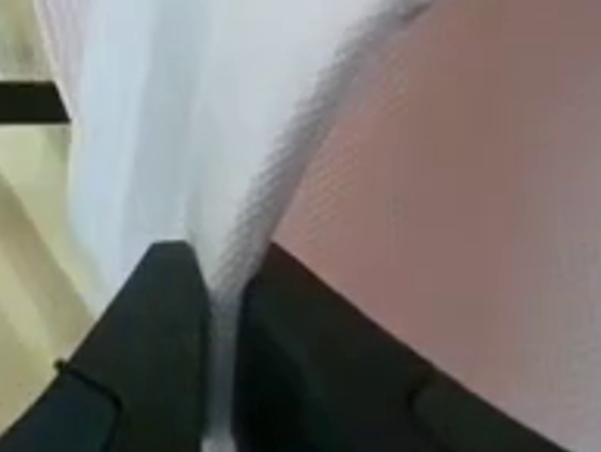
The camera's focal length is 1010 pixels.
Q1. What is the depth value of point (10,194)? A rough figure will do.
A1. 0.41 m

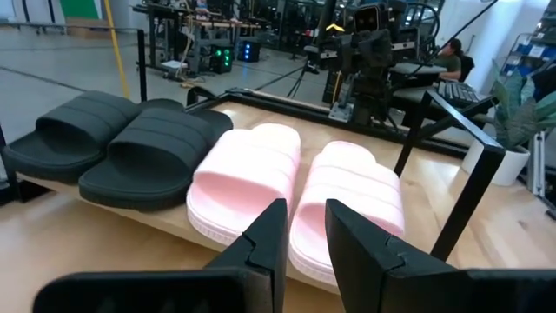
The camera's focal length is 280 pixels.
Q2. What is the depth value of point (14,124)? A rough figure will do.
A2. 1.93 m

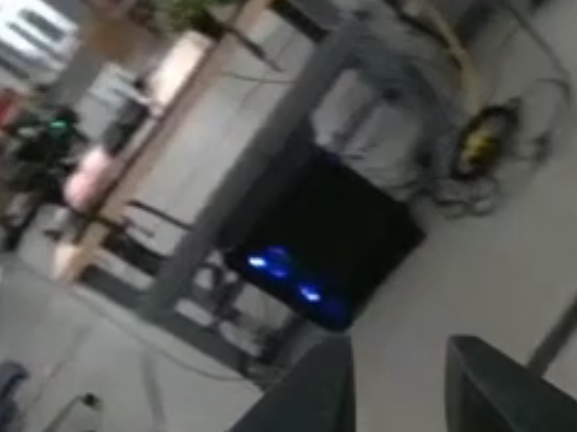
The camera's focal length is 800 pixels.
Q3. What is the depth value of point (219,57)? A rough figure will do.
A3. 2.58 m

